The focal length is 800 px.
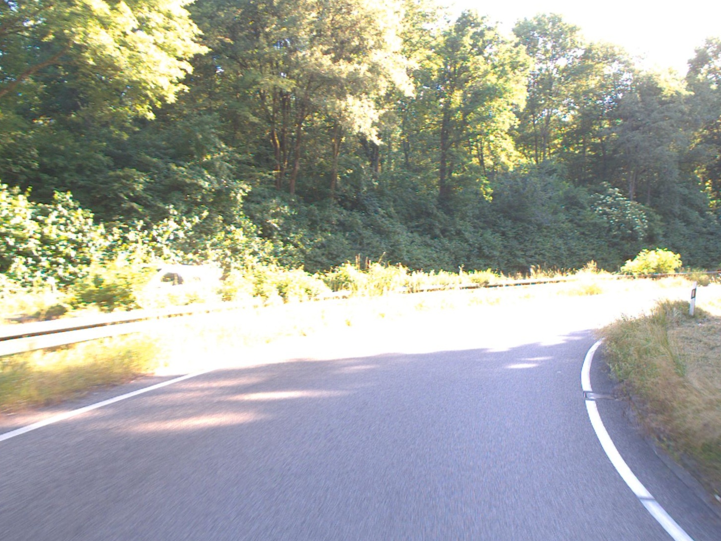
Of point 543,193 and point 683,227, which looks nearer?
point 543,193

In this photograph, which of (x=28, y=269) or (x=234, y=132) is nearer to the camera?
(x=28, y=269)

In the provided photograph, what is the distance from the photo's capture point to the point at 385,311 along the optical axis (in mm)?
21362

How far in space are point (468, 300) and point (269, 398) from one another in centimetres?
1820

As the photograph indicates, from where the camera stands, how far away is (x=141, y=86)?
96.5ft

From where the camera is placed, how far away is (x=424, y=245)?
47.2m

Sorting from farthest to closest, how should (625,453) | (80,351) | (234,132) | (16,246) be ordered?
1. (234,132)
2. (16,246)
3. (80,351)
4. (625,453)

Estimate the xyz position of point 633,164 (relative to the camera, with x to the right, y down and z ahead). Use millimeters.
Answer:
(22536, -8318, 65751)

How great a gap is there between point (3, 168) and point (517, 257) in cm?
3290

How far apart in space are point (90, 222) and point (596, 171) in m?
50.7

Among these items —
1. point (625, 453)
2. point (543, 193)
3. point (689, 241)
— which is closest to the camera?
point (625, 453)

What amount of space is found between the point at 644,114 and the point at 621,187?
918 centimetres

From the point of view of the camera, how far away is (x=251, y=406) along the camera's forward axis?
8.47m

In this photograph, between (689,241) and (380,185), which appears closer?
(380,185)

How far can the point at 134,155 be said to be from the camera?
33.3 m

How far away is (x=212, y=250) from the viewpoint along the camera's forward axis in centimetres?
3250

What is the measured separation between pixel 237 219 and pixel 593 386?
24.6 meters

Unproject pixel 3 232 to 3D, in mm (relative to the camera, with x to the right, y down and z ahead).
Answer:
(-11206, -1131, 25059)

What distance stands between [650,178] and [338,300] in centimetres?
5703

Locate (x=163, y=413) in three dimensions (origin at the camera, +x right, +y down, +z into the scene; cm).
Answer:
(-196, 135, 798)

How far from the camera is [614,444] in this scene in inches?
289

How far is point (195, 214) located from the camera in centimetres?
3250

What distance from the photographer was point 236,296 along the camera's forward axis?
15976 millimetres
